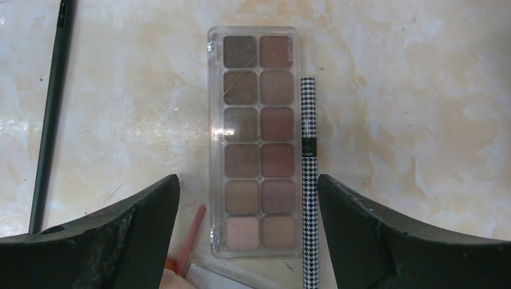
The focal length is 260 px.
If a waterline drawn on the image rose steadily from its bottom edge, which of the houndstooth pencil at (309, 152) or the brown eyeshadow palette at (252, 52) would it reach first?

the houndstooth pencil

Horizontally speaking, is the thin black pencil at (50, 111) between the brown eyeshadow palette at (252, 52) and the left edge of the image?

yes

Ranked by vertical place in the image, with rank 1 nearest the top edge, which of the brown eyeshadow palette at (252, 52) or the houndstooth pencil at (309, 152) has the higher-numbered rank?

the houndstooth pencil

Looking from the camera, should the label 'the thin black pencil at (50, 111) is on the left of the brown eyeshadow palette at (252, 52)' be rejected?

no

